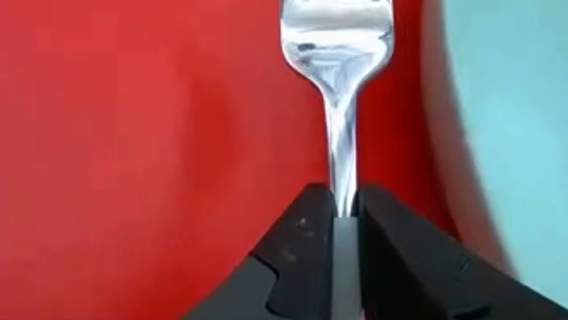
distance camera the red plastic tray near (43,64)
5.0 in
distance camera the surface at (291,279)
2.7 in
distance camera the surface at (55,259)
4.7 in
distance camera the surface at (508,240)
5.4 in
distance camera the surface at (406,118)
7.2 in
